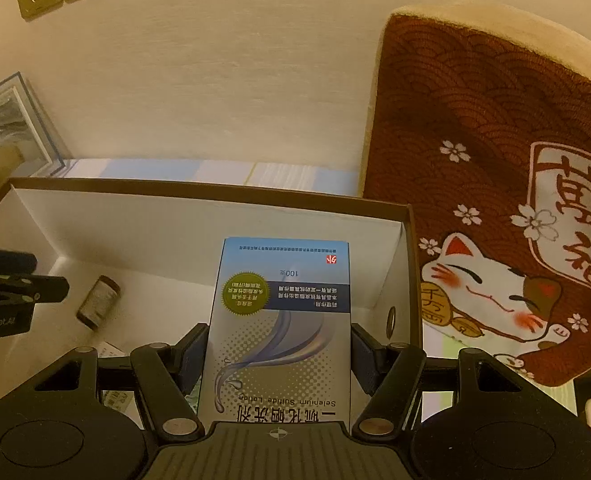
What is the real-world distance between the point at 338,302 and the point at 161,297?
0.20 metres

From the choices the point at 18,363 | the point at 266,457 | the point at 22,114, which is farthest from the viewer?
the point at 22,114

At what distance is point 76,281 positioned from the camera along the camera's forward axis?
0.29m

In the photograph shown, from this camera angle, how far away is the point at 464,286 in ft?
0.69

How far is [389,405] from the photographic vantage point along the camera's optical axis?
0.07m

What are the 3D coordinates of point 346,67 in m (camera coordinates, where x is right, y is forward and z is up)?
(0.054, 0.308, 0.176)

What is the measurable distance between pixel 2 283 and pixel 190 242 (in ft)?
0.46

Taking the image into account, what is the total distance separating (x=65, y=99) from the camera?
35.9cm

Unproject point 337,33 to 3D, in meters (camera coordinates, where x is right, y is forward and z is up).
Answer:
(0.043, 0.282, 0.202)

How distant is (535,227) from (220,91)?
1.087 ft

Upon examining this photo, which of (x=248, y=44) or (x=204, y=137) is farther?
(x=204, y=137)

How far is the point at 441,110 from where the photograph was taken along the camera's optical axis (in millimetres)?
151

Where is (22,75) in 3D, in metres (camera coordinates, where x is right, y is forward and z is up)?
(-0.394, 0.323, 0.249)

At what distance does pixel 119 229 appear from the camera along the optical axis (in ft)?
0.80

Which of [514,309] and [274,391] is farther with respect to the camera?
[514,309]

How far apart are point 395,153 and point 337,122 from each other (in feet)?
0.62

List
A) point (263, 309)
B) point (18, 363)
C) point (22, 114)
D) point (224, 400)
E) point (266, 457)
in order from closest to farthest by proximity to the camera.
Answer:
point (266, 457)
point (224, 400)
point (263, 309)
point (18, 363)
point (22, 114)

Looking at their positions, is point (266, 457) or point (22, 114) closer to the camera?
point (266, 457)

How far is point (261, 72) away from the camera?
324mm

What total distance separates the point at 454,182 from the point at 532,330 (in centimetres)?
12.6

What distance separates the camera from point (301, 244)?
0.487 ft

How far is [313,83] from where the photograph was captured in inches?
12.86

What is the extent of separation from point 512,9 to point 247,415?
1.003 ft
